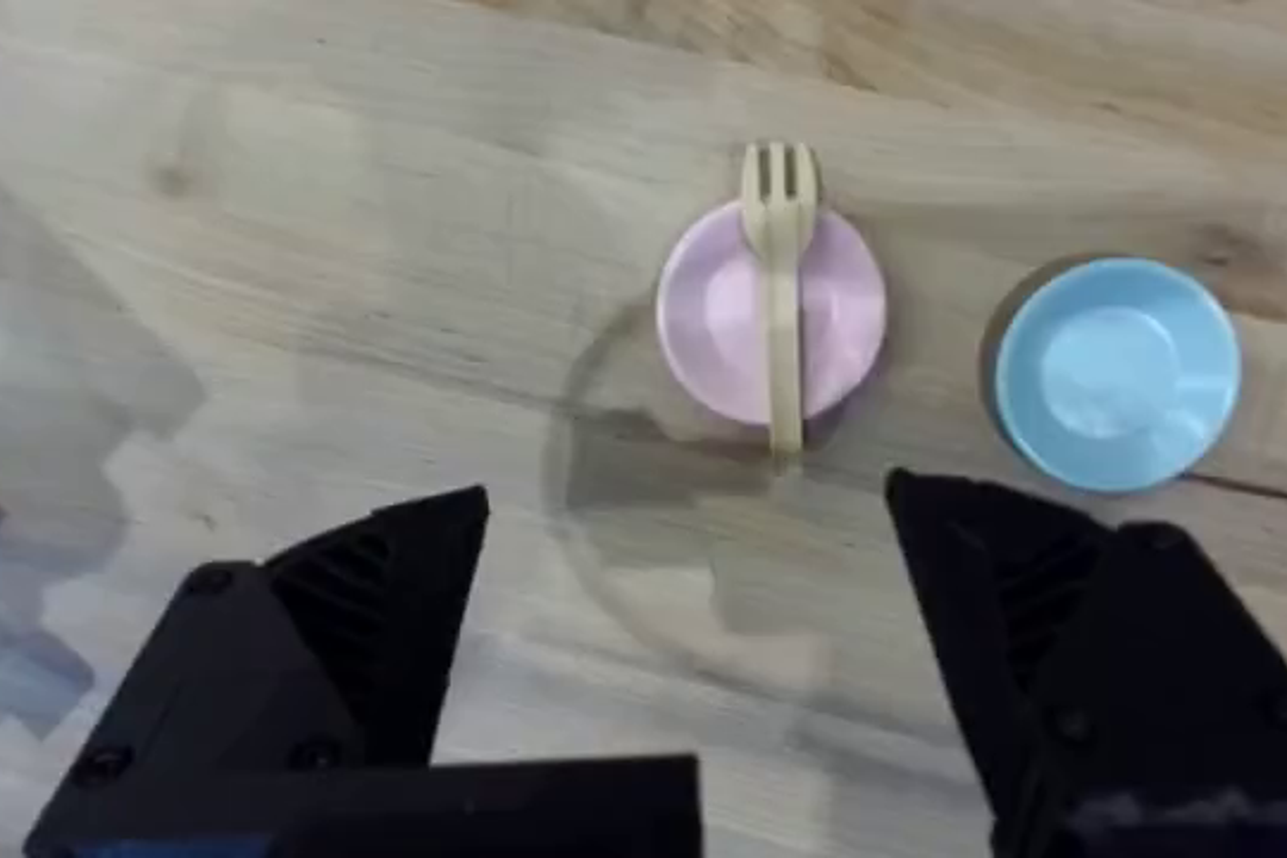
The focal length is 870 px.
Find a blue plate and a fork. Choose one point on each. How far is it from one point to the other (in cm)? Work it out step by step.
Blue plate: at (1116, 372), depth ≈ 29.8 cm
Fork: at (778, 284), depth ≈ 30.3 cm
Gap across the image ≈ 11.9 cm
Depth gap = 30.3 - 29.8 = 0.5 cm
Straight-line distance = √(gap across the image² + depth gap²) = √(11.9² + 0.5²) = 11.9 cm
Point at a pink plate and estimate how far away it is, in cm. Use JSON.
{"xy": [728, 311], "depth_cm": 30.8}
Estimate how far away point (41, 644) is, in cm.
36.1
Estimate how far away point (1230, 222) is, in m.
0.29
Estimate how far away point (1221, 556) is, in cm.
31.1
